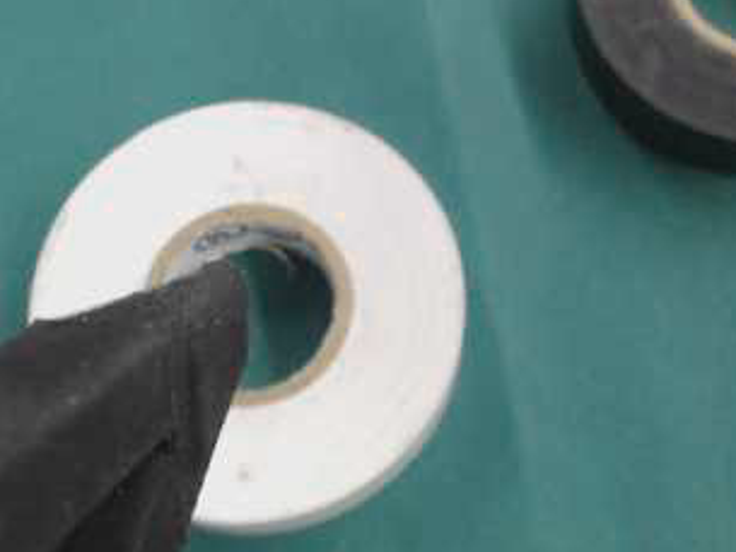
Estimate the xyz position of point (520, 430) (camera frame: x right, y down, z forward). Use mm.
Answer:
(28, 28, 285)

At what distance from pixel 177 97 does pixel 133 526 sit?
6.86 inches

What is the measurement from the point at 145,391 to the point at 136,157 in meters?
0.152

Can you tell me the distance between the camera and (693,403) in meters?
0.286

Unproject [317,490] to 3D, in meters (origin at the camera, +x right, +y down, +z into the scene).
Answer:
(-0.008, 0.036, 0.265)

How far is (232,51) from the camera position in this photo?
30.8 centimetres

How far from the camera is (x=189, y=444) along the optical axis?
0.150 metres

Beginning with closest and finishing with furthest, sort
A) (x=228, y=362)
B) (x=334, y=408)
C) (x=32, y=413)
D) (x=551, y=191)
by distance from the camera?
1. (x=32, y=413)
2. (x=228, y=362)
3. (x=334, y=408)
4. (x=551, y=191)

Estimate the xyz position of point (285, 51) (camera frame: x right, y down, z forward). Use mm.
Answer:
(-16, -45, 308)

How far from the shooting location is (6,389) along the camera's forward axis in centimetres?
12.2

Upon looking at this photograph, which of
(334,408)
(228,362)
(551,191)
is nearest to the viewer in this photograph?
(228,362)

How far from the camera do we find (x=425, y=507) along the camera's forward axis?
0.282 meters

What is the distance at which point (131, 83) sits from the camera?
12.07 inches

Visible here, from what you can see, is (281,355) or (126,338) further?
(281,355)

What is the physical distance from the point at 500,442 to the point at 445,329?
0.088 feet

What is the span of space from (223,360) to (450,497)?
0.432 ft

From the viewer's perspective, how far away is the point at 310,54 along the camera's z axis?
307mm

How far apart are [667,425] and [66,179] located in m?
0.124

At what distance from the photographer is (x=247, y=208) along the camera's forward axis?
28.0 cm

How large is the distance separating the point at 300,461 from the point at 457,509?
0.033m

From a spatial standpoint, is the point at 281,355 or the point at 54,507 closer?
the point at 54,507

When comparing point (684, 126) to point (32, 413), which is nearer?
point (32, 413)

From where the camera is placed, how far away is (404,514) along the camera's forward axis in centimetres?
28.2
